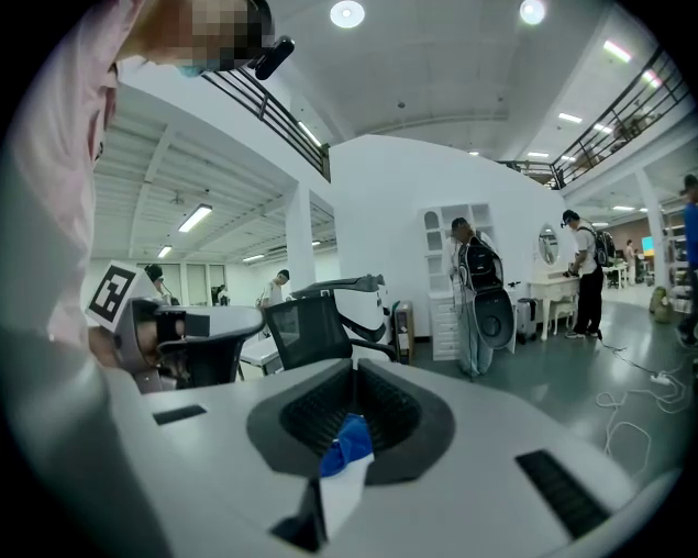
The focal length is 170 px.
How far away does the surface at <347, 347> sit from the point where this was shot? 1.03 m
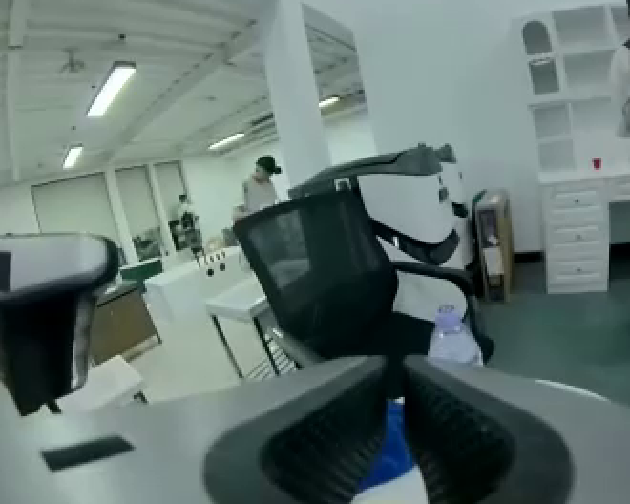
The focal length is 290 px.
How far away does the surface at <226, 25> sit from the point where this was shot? 2.14 m
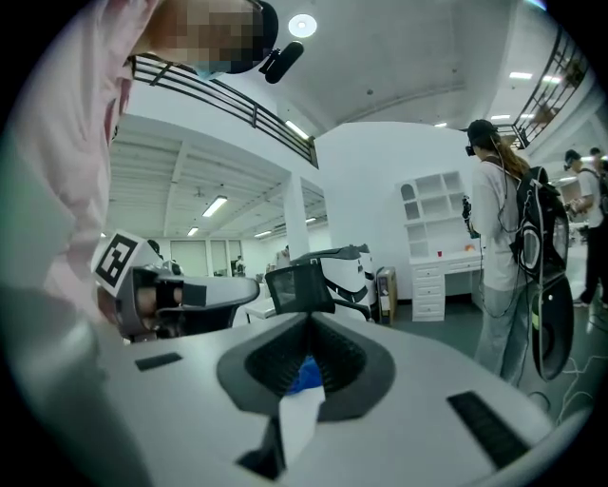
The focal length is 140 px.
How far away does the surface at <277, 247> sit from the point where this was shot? 5.65 m
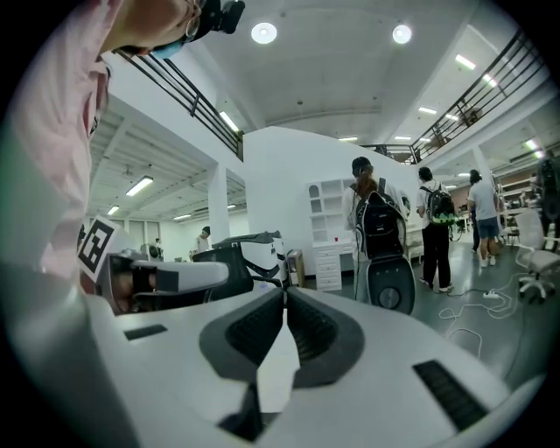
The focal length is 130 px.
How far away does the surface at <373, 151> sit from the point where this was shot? 2.35 m
